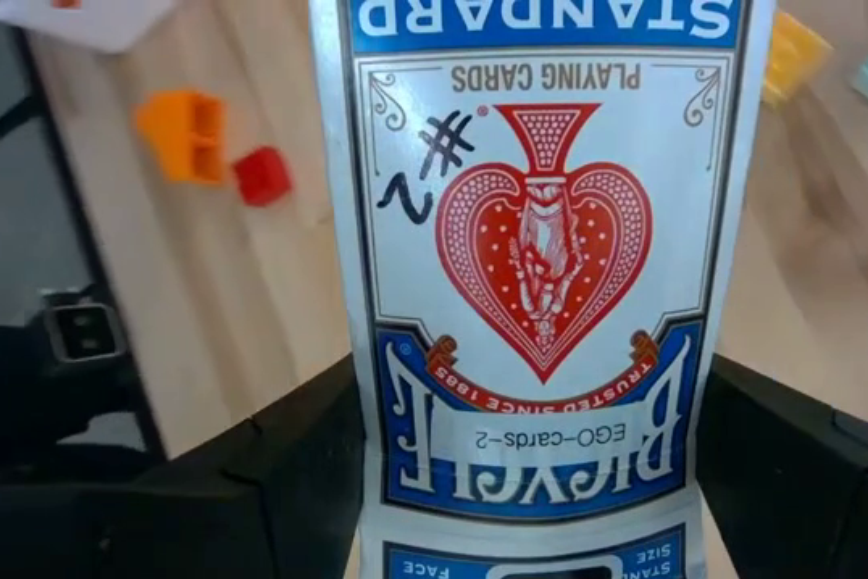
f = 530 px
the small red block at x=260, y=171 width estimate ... 3.4 cm.
